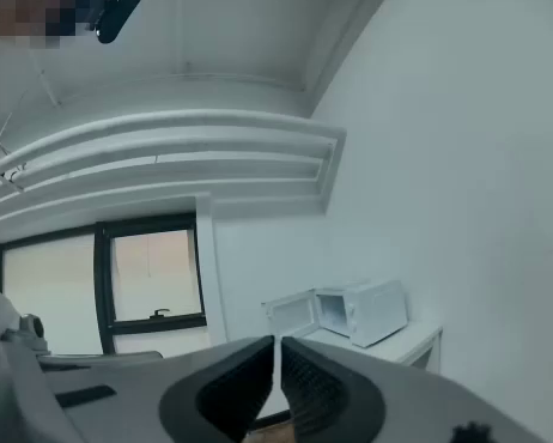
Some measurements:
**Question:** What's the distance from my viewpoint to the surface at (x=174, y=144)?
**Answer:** 1.026 m.

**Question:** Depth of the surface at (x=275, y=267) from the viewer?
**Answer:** 1.261 m.

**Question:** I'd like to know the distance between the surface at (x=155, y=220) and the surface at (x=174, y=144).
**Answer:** 0.694 m.

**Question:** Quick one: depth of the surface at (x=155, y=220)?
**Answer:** 1.362 m.

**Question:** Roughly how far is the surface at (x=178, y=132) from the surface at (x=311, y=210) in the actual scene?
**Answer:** 1.139 m.

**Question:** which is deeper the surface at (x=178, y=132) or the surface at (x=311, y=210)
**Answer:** The surface at (x=311, y=210).

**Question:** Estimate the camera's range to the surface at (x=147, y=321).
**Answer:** 1.108 m.

